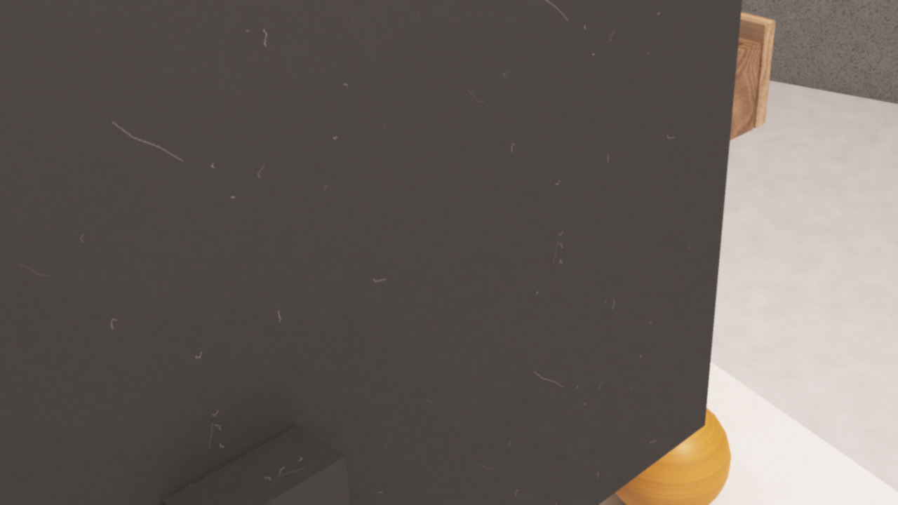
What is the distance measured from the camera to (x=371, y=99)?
0.380 metres

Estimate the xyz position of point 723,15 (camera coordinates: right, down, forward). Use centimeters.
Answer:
(11.9, -10.3, 50.6)

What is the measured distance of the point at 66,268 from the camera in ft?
1.058

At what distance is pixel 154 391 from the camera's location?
0.358m

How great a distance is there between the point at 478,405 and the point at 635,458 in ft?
0.459

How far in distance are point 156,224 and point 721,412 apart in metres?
0.606

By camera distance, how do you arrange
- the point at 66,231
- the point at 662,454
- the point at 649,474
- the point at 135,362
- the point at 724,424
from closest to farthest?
the point at 66,231, the point at 135,362, the point at 662,454, the point at 649,474, the point at 724,424

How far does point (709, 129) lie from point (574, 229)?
94 millimetres

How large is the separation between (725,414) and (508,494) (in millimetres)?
384

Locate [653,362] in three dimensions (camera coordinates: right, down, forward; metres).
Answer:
(0.099, 0.053, 0.565)

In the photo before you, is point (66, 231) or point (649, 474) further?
point (649, 474)

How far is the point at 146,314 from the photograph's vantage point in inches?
13.64

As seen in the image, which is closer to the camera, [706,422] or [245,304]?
[245,304]

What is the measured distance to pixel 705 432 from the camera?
0.729 metres

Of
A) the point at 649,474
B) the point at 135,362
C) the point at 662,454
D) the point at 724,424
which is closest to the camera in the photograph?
the point at 135,362

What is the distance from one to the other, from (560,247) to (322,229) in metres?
0.130

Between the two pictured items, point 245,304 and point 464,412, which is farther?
point 464,412

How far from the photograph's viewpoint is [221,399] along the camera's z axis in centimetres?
37.8

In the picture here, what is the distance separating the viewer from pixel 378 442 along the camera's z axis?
44.1 centimetres

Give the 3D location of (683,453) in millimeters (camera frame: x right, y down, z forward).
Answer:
(145, 124, 720)

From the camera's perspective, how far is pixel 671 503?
72.7 centimetres

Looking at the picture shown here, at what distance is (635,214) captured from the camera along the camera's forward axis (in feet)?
1.676

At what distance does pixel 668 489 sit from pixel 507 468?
9.70 inches
